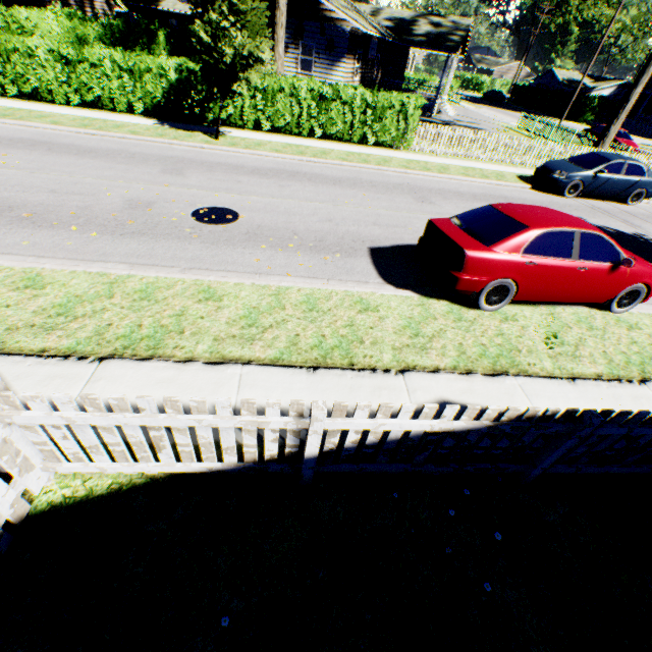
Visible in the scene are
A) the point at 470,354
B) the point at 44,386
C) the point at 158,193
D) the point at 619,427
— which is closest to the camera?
the point at 619,427

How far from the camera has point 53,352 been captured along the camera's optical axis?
4.15 metres

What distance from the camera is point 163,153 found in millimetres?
11250

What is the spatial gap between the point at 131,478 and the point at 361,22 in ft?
81.8

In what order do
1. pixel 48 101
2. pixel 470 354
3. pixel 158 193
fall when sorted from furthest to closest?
pixel 48 101 → pixel 158 193 → pixel 470 354

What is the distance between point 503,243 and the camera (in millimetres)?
5531

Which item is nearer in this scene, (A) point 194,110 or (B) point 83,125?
(B) point 83,125

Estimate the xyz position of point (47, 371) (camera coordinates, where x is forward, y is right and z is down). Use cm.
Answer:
(395, -337, 55)

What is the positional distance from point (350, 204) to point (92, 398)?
8.86m

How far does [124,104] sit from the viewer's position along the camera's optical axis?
46.9ft

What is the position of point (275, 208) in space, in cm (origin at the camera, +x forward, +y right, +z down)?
(885, -137, -319)

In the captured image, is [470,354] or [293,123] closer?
[470,354]

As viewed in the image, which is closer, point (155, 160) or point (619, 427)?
point (619, 427)

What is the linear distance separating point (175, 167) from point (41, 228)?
16.1ft

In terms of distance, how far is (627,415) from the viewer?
3.06 m

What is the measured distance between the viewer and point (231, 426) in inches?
107

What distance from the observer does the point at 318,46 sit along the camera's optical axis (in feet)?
65.4

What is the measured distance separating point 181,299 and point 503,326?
5.59m

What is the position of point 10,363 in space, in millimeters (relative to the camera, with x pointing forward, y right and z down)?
(3965, -3835, 452)

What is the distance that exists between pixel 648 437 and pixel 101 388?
6.03 m

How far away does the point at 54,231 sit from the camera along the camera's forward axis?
654 cm

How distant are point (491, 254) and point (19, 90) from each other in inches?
828

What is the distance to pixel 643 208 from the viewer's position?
14086 mm
